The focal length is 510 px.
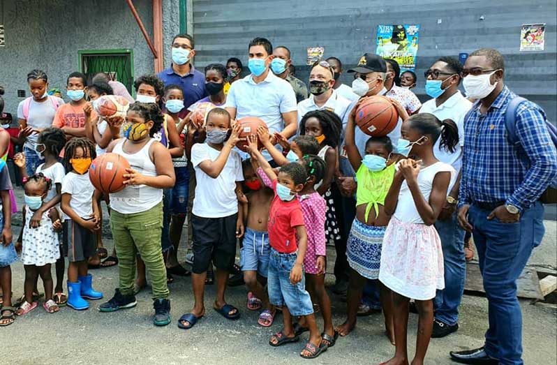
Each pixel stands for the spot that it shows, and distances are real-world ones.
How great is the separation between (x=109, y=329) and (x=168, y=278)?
110 cm

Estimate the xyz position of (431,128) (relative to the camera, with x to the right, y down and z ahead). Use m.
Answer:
(1.01, -0.36, 3.36)

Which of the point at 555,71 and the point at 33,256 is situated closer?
the point at 33,256

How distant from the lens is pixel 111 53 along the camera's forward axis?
29.7ft

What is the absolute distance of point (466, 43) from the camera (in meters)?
6.84

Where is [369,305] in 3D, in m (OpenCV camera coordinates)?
(0.80, 1.08, 4.46)

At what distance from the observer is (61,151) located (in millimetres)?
5020

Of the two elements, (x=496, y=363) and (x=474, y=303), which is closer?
(x=496, y=363)

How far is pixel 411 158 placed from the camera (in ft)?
11.7

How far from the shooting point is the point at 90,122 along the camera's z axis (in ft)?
16.4

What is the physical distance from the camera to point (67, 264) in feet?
18.1

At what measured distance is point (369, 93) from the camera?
448 cm

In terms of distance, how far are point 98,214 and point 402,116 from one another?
110 inches

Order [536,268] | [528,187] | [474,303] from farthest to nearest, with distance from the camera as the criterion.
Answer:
[536,268] → [474,303] → [528,187]

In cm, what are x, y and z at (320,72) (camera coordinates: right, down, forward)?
(38, -98, 452)

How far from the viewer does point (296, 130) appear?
15.1 ft

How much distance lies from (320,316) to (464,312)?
1.35 meters

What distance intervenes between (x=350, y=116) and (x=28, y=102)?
14.5 feet

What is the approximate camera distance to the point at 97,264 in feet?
18.0

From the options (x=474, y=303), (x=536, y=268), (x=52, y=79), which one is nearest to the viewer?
(x=474, y=303)

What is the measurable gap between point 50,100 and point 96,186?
10.2 ft

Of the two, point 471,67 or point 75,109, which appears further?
point 75,109

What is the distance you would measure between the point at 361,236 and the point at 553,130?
4.91 feet
